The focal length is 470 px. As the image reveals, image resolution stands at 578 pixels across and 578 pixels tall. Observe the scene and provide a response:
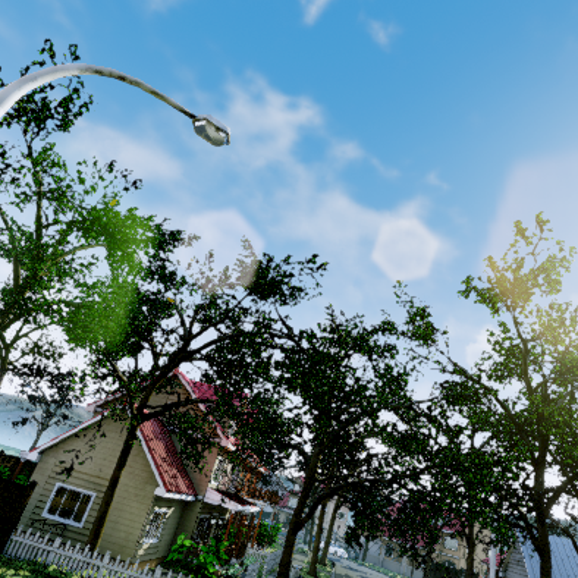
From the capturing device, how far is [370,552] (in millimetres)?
73318

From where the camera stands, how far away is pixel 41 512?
910 inches

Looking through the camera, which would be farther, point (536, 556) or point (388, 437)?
point (536, 556)

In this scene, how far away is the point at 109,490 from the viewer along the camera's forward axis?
20.5m

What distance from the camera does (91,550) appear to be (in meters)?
19.7

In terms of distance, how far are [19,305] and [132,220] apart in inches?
358

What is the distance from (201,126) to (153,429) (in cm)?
2259

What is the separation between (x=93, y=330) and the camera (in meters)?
16.9

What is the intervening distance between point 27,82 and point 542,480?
24.1 m

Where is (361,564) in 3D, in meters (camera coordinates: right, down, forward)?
(9.98, 35.87, 64.61)

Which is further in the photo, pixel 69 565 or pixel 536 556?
pixel 536 556

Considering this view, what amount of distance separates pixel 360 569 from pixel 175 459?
3908 cm

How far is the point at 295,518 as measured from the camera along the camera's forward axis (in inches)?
623

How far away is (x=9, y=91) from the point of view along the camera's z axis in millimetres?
5328

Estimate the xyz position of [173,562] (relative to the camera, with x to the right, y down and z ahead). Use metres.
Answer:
(-5.71, 13.84, 25.90)

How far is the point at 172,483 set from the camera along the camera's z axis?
943 inches

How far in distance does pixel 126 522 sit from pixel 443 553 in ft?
207

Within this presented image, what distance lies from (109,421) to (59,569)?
7.11 meters

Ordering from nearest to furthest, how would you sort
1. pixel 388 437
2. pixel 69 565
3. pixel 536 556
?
pixel 69 565
pixel 388 437
pixel 536 556

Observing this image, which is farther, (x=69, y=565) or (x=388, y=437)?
(x=388, y=437)

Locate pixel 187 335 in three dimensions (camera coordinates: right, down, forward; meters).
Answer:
(-4.85, 2.12, 23.70)

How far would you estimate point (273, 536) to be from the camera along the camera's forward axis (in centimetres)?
4743

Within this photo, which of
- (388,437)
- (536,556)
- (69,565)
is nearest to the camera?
(69,565)
